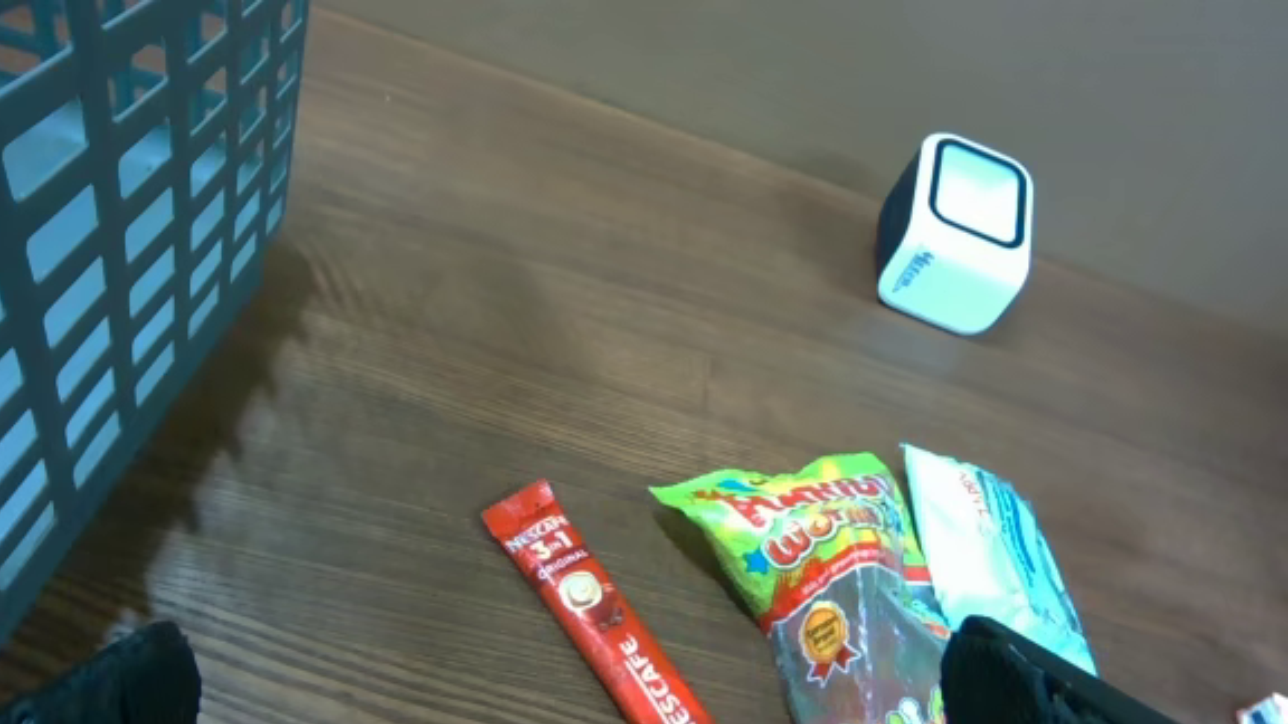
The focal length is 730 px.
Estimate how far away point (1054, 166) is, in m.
0.596
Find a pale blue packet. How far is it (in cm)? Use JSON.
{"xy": [998, 579], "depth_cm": 33.5}
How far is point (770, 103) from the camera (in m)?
0.599
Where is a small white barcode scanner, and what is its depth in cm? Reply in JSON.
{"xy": [958, 213], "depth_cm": 49.6}
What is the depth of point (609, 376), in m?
0.399
